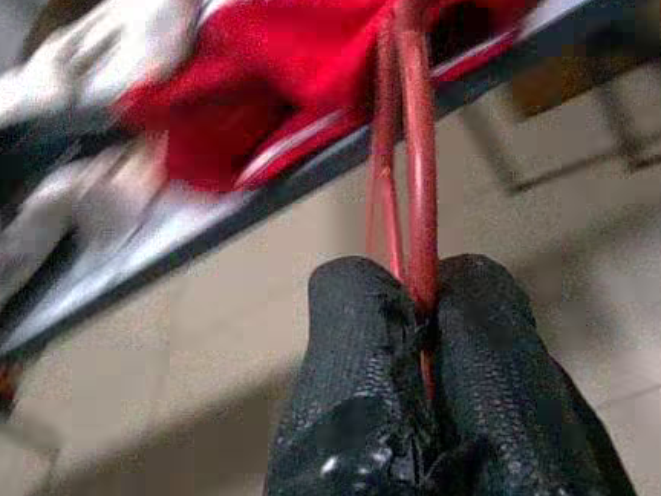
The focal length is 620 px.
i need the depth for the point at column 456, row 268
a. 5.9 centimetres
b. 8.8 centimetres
b
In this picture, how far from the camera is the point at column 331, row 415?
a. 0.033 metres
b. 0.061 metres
b
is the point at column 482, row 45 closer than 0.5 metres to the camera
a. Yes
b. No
a
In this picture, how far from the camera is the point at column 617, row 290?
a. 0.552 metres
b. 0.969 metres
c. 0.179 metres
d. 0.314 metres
b
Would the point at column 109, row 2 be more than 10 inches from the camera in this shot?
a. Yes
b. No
a
